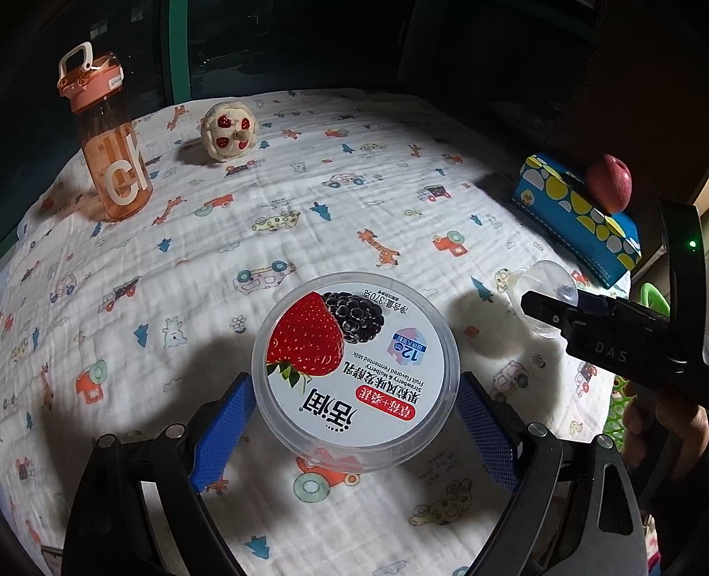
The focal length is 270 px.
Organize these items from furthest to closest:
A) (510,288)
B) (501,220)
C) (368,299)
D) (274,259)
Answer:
(501,220)
(274,259)
(510,288)
(368,299)

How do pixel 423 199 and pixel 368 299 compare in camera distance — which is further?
pixel 423 199

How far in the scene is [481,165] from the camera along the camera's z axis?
415mm

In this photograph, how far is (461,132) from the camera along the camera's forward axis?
508 mm

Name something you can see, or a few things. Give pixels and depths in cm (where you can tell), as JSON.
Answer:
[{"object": "round yogurt tub", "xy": [355, 372], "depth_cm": 10.5}, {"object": "cup", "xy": [543, 288], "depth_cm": 17.8}, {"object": "orange water bottle", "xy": [109, 142]}, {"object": "plush toy", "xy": [228, 131], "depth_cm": 27.2}]

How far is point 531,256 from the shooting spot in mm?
288

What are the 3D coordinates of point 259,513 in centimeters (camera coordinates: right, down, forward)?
(-5.8, 13.1, 12.3)

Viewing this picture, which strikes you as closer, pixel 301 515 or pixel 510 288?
pixel 301 515

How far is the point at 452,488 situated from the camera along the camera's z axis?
0.474ft

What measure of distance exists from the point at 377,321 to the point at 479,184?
364 mm

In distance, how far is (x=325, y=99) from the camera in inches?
19.01

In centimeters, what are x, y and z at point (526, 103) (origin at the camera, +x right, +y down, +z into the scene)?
(41.3, -47.3, 42.1)

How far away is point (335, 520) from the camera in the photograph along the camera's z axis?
128 mm

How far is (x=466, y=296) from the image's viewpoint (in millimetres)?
238

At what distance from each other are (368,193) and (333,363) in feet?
0.82

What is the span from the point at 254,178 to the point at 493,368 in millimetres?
331

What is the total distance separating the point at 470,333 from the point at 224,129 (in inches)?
14.34

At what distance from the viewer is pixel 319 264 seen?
0.23 metres
